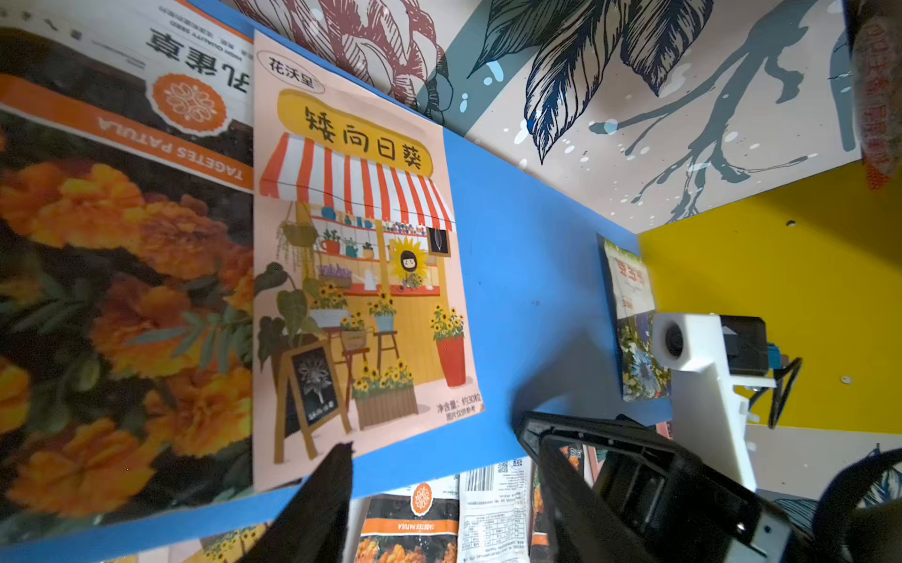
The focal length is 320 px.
**Side of the blue board seen at (527, 235) with respect to the end effector: left or right?**
right

**What vertical offset, in the gripper frame, lies between the blue board seen at (527, 235) and the gripper's approach axis?**
0.2 cm up

**Compute the depth of the blue board seen at (527, 235) in camera coordinates.**
around 24.8 cm

